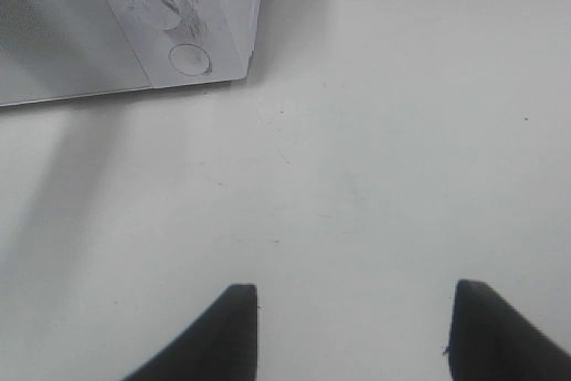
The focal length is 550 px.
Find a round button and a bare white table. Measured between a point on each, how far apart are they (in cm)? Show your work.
Round button: at (189, 57), depth ~ 50.7 cm
Bare white table: at (464, 101), depth ~ 49.8 cm
Gap in the image plane ~ 25.3 cm
Depth gap = 50.7 - 49.8 = 0.9 cm
Total distance = sqrt(gap in the image plane**2 + depth gap**2) = sqrt(25.3**2 + 0.9**2) = 25.3 cm
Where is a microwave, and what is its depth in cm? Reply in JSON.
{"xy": [101, 24], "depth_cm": 47.7}
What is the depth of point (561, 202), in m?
0.417
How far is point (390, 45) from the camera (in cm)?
56.1
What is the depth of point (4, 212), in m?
0.478
